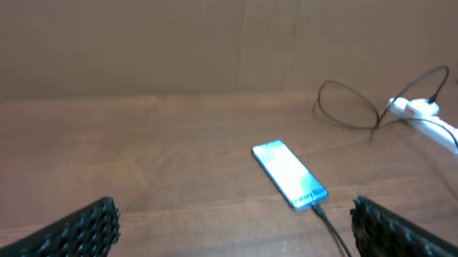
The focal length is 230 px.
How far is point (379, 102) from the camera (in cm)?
69.3
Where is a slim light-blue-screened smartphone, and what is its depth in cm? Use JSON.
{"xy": [303, 190], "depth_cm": 40.6}
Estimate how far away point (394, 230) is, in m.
0.07
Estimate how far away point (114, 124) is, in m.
0.54
